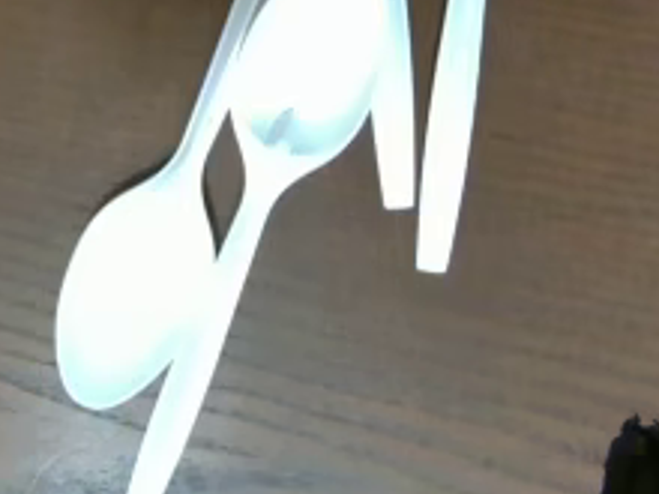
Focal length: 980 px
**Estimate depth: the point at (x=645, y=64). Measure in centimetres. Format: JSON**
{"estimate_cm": 27.3}

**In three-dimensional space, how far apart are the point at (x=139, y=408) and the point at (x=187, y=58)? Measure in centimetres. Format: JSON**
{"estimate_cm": 9.8}

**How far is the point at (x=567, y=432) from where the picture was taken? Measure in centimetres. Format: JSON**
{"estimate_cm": 28.3}

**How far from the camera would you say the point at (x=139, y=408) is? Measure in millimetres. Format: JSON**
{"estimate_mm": 272}

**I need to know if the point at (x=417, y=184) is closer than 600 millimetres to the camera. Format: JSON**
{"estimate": true}

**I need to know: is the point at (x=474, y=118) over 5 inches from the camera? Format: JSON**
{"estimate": true}

